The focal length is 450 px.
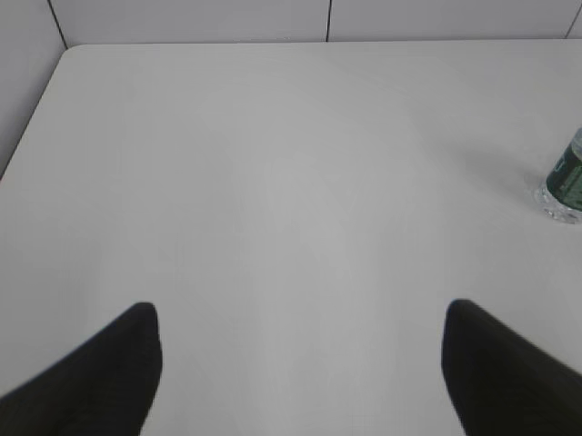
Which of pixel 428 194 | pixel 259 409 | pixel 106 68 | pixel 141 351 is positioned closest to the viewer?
pixel 141 351

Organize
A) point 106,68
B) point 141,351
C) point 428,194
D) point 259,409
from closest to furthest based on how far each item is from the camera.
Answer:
point 141,351
point 259,409
point 428,194
point 106,68

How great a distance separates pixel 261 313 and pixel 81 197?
0.743 feet

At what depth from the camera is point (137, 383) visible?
3.85 inches

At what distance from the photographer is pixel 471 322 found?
98 millimetres

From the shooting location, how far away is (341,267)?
408mm

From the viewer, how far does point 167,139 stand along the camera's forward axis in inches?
20.39

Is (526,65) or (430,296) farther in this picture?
(526,65)

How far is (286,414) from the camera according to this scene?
1.064 ft

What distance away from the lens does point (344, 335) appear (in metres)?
0.365

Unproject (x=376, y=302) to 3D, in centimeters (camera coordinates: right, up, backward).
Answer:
(7.3, -8.6, -38.4)

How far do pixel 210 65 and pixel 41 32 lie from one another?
21.5 centimetres

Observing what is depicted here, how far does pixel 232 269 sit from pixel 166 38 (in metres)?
0.404

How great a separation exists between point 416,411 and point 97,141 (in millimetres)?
425

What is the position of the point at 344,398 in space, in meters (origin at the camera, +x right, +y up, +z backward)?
(0.039, -0.144, -0.333)

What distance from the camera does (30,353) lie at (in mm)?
349

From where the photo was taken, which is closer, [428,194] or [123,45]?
[428,194]

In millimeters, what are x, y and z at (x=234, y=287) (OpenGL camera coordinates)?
(-50, -74, -392)

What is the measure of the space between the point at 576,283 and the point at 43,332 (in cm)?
45.4

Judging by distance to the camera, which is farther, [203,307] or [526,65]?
[526,65]

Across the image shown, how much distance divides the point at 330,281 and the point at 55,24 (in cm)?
52.0

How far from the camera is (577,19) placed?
67.7cm

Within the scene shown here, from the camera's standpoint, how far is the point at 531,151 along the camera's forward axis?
517mm
